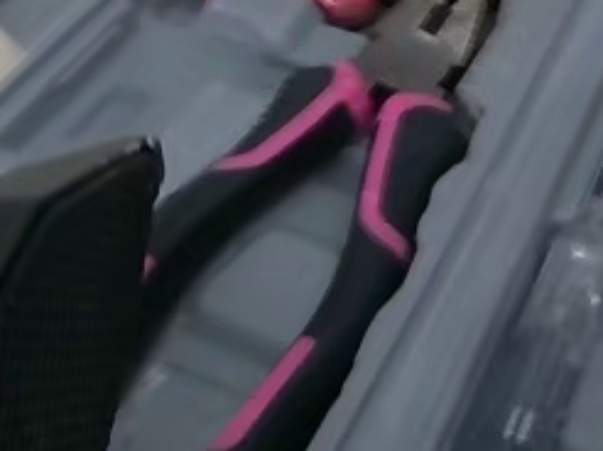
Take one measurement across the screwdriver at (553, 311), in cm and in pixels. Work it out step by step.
Actual size ≈ 1.5 cm
Endpoints: (528, 303), (600, 327)
Size in the image = √((600 - 528)² + (327 - 303)²) = 76 px
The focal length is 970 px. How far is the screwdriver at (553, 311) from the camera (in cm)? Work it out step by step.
Distance = focal length × actual size / size in the image = 970 × 1.5 / 76 = 19.1 cm
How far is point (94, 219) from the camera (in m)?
0.081
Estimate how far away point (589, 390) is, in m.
0.183
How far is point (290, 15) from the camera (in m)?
0.255
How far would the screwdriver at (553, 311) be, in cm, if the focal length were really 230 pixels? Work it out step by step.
Distance = focal length × actual size / size in the image = 230 × 1.5 / 76 = 4.5 cm
